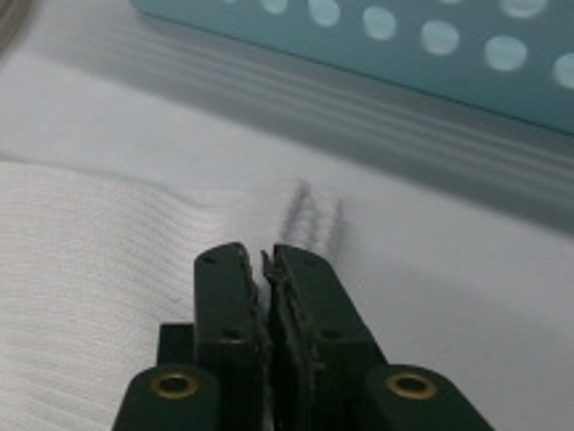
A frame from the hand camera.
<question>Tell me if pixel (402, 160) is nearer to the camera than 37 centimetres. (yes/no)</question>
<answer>yes</answer>
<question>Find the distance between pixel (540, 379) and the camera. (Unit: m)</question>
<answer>Looks like 0.124 metres.</answer>
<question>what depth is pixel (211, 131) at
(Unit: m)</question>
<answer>I'd estimate 0.166 metres.</answer>
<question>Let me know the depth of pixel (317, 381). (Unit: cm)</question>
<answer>About 7.4 centimetres from the camera.</answer>
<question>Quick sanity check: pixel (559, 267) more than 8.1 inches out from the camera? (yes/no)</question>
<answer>no</answer>
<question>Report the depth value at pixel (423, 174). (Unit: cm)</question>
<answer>Depth: 15.2 centimetres.</answer>
